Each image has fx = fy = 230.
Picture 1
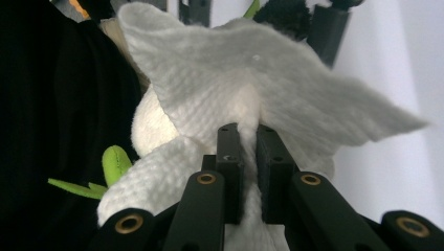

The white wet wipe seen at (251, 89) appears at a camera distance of 4 in.
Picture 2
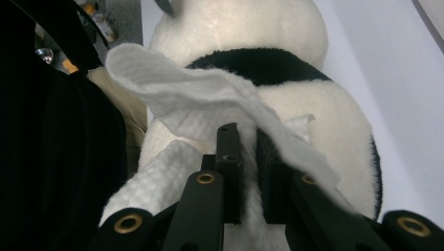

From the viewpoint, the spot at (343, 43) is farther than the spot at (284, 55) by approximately 5 in.
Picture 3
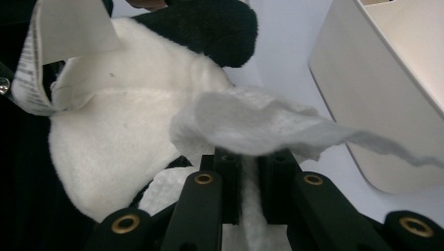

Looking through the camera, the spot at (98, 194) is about 5 in away.
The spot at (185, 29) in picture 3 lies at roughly 6 in from the camera.
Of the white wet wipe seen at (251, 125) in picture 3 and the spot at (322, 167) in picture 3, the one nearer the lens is the white wet wipe seen at (251, 125) in picture 3.
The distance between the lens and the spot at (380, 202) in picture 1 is 8 in.
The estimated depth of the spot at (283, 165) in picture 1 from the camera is 3 in.
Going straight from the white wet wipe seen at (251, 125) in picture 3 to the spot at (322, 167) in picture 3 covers 10 in.
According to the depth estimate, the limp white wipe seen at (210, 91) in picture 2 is 4 in from the camera.
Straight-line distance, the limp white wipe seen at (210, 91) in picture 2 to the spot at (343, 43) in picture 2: 9 in.
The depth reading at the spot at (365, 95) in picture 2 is 9 in.
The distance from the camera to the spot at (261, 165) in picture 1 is 3 in.
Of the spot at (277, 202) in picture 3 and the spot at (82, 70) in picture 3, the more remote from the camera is the spot at (82, 70) in picture 3.
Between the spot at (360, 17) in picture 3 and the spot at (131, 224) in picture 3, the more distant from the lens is the spot at (360, 17) in picture 3.
